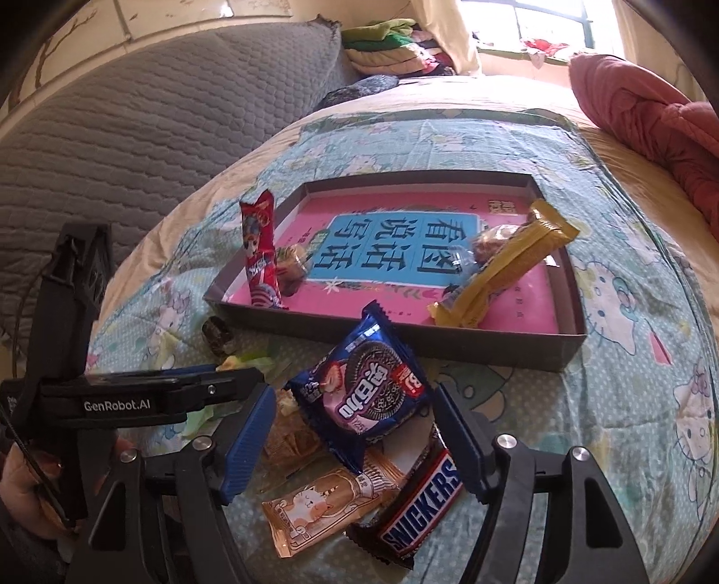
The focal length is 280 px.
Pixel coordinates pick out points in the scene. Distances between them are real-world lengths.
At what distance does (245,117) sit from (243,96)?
0.096m

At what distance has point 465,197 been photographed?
0.932 feet

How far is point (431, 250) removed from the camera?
23.9cm

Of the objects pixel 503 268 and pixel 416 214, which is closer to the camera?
pixel 503 268

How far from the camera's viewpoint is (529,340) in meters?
0.133

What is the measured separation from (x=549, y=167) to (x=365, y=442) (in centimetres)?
44.6

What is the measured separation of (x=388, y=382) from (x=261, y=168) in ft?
1.976

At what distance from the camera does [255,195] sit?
45.1 centimetres

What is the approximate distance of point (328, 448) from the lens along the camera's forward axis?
0.139 m

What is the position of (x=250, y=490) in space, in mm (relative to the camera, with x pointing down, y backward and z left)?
(112, -141, 68)

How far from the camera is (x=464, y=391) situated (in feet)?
0.511

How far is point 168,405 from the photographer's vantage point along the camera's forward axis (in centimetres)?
9.9

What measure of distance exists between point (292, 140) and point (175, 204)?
36.2 centimetres

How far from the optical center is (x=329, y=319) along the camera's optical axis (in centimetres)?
17.6

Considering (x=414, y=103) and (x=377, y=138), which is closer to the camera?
(x=377, y=138)

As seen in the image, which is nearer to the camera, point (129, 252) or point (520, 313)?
point (520, 313)

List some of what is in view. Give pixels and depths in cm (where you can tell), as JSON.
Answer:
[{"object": "yellow bar", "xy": [503, 265], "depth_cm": 14.8}, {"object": "tan cat-print packet", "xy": [324, 499], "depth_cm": 11.9}, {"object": "shallow box", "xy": [487, 347], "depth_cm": 14.9}, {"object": "clear-wrapped round snack", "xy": [488, 243]}, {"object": "red stick packet", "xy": [261, 252], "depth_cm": 22.0}, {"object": "blue cookie packet", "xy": [373, 395], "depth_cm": 13.8}]

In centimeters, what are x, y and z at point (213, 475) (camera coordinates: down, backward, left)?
(4.7, -6.2, 4.1)
